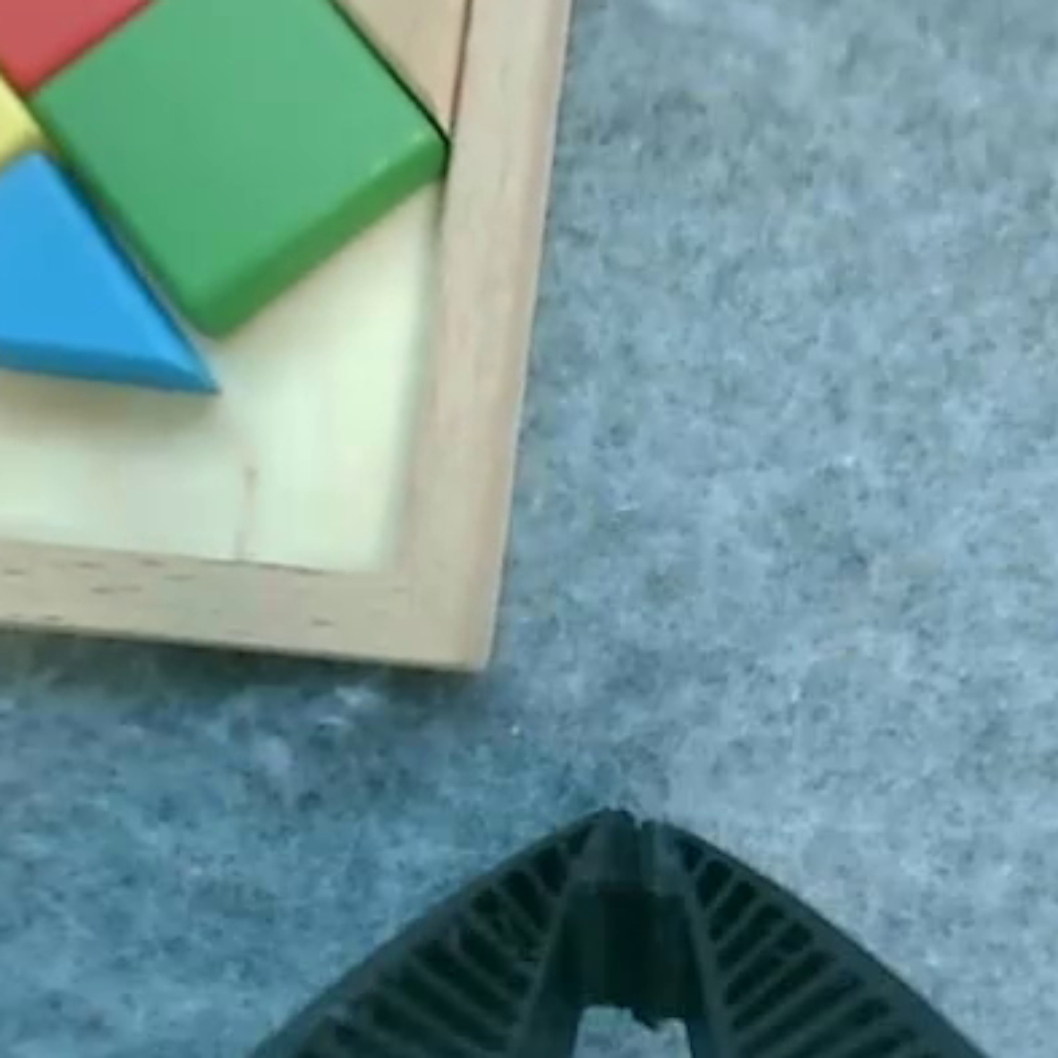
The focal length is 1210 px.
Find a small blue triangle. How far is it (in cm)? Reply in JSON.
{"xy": [20, 283], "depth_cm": 13.6}
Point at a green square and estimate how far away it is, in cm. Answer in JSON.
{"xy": [234, 122], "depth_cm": 13.8}
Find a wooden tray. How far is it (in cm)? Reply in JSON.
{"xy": [318, 508], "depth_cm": 14.1}
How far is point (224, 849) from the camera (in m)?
0.137
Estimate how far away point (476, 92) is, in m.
0.139
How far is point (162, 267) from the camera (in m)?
0.137
